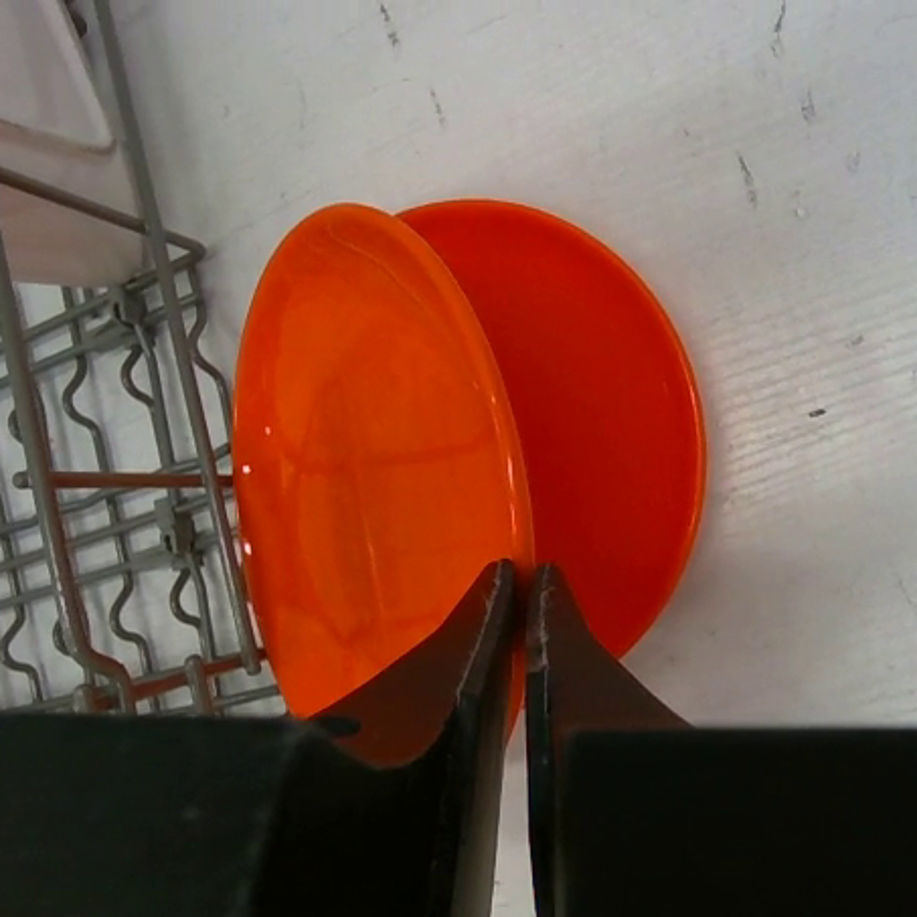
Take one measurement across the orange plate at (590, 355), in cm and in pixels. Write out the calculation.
True size ≈ 12.5 cm
Edge pixels: (511, 205), (667, 596)
Size in the image = √((667 - 511)² + (596 - 205)²) = 421 px
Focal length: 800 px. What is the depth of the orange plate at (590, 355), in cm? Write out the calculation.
Distance = focal length · true size / size in the image = 800 · 12.5 / 421 = 23.8 cm
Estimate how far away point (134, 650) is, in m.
0.298
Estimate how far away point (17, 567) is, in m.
0.315
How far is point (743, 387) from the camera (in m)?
0.226
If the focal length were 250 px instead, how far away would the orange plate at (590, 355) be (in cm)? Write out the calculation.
Distance = focal length · true size / size in the image = 250 · 12.5 / 421 = 7.4 cm
